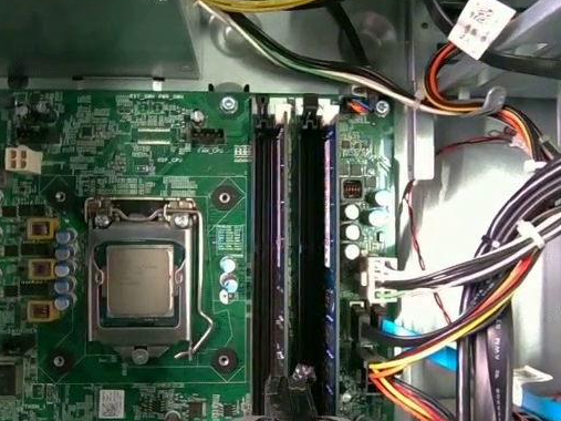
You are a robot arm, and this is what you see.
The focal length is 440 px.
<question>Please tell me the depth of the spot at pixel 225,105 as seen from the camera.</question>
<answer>approximately 203 millimetres</answer>
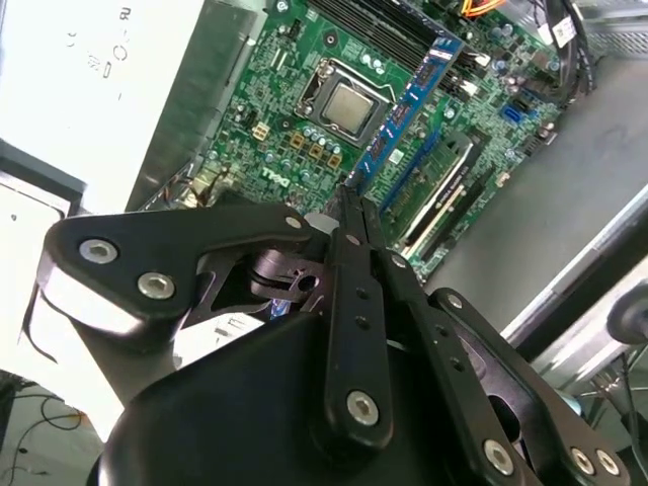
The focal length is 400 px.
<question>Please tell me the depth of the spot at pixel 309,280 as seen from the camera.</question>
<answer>approximately 121 millimetres</answer>
